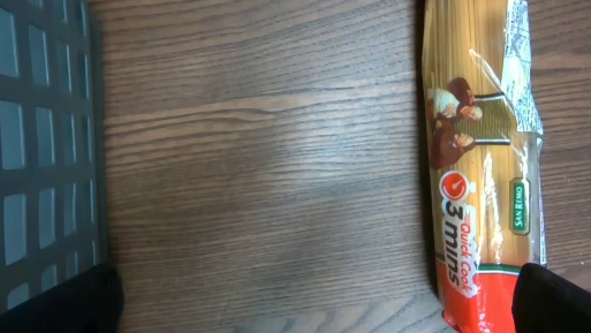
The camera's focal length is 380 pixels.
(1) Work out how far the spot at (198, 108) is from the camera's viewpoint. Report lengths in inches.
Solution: 10.5 inches
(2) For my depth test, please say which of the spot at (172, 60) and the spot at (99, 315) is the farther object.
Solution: The spot at (172, 60)
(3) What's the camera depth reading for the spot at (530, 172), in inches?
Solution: 8.4 inches
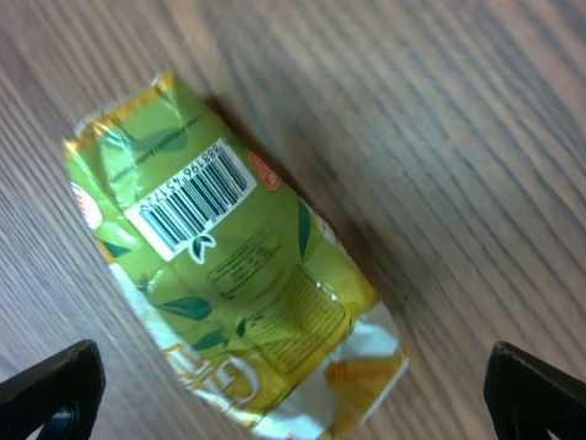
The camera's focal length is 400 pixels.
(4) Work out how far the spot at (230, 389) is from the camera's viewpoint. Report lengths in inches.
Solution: 4.9 inches
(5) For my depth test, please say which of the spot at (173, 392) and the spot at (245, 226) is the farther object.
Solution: The spot at (173, 392)
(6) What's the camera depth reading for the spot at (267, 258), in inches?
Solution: 5.0 inches
